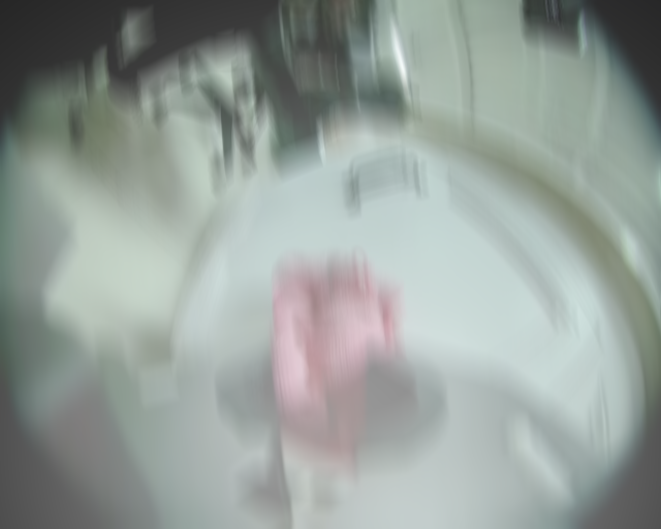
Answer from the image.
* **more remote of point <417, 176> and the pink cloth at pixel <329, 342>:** Point <417, 176>.
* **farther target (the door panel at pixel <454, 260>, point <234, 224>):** Point <234, 224>.
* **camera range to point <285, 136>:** 55.8 inches.
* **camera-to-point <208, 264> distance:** 9.3 inches.
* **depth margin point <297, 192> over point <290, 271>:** 6.9 inches.
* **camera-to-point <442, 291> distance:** 4.3 inches.
